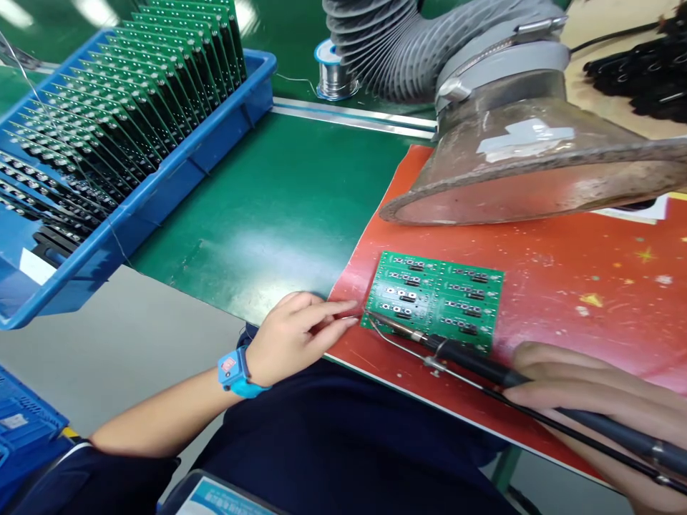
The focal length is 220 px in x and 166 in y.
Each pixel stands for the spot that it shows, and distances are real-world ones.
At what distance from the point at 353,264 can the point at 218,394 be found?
0.732 ft

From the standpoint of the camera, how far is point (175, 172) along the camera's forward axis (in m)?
0.24

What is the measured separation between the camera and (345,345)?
256 millimetres

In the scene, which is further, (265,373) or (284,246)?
(284,246)

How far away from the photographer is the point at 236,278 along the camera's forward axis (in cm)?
26.5

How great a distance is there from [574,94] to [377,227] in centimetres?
30.9

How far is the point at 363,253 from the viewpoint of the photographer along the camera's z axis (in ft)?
0.94

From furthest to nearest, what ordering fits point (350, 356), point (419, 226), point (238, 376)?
point (419, 226) > point (350, 356) > point (238, 376)

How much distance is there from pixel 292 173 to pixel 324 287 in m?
0.22

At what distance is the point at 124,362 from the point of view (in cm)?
82.6

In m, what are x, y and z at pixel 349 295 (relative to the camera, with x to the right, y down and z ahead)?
(0.004, 0.058, 0.272)

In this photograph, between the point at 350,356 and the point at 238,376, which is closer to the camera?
the point at 238,376

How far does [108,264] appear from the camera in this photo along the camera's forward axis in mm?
236

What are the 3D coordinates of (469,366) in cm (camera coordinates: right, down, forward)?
(8.9, 10.6, 19.7)

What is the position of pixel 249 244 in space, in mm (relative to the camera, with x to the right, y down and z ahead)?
(-126, -24, 278)

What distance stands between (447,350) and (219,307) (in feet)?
0.77

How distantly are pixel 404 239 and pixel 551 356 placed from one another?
168mm

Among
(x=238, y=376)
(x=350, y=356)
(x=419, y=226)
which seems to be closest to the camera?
(x=238, y=376)

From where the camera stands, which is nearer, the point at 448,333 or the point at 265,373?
the point at 265,373

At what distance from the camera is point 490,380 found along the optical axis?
0.19m

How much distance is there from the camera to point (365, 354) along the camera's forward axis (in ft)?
0.84

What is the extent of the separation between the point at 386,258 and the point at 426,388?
177 mm

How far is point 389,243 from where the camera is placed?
29.2 centimetres
